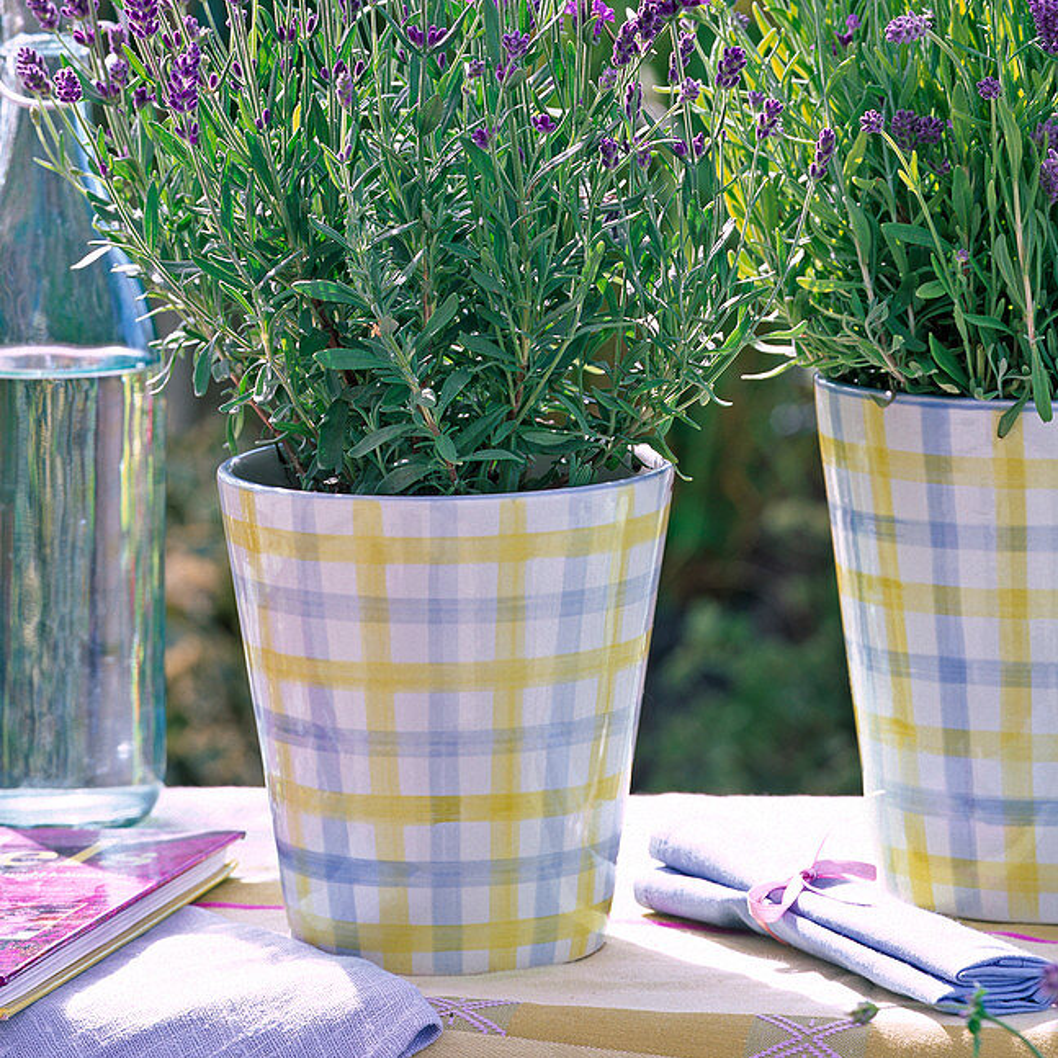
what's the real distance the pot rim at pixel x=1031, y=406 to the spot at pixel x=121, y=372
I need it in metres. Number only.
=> 0.327
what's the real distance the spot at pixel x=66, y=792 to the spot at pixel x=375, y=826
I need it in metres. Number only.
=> 0.182
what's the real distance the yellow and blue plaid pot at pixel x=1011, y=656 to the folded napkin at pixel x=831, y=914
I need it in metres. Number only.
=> 0.097
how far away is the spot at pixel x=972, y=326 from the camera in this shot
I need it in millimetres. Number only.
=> 971
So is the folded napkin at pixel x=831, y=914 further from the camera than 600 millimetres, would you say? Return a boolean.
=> true
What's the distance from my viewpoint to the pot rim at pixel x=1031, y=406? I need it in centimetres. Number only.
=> 95.5
